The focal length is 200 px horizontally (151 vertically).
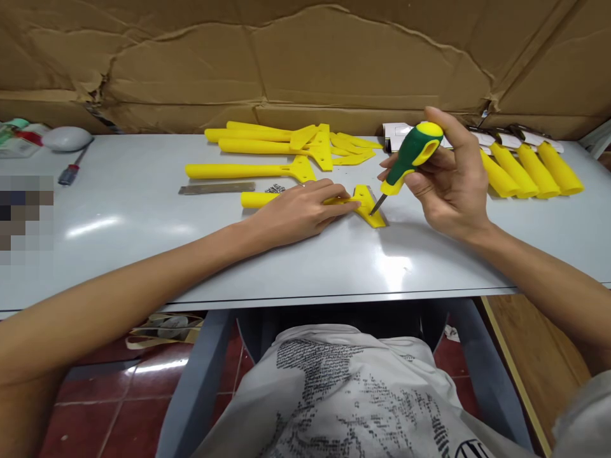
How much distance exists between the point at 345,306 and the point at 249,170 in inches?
16.47

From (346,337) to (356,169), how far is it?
40.4 centimetres

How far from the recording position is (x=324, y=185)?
24.8cm

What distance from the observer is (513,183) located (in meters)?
0.252

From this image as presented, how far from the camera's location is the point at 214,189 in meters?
0.347

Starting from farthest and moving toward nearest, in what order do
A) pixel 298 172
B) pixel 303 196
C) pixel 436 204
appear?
pixel 298 172, pixel 303 196, pixel 436 204

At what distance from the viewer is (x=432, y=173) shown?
191mm

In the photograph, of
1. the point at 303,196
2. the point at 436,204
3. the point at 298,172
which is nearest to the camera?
the point at 436,204

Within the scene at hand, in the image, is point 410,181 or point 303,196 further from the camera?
point 303,196

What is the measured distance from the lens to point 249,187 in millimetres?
337

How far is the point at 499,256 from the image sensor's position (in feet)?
0.589

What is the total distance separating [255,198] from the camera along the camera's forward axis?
279 millimetres

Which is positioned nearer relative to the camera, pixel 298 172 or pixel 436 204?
pixel 436 204

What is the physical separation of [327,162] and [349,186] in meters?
0.071

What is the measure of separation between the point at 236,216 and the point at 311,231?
0.129m

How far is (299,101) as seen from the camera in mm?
358

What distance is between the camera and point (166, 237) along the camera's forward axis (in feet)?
1.043

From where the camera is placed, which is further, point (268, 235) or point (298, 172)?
point (298, 172)

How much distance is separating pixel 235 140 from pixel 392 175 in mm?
284

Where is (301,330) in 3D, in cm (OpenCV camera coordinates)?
(-0.5, 28.3, 44.3)

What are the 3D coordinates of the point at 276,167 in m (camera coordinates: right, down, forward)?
(-0.044, -0.129, 0.338)

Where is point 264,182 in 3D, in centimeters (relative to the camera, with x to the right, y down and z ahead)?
(-6.2, -9.7, 34.3)

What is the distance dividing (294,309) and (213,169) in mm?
427
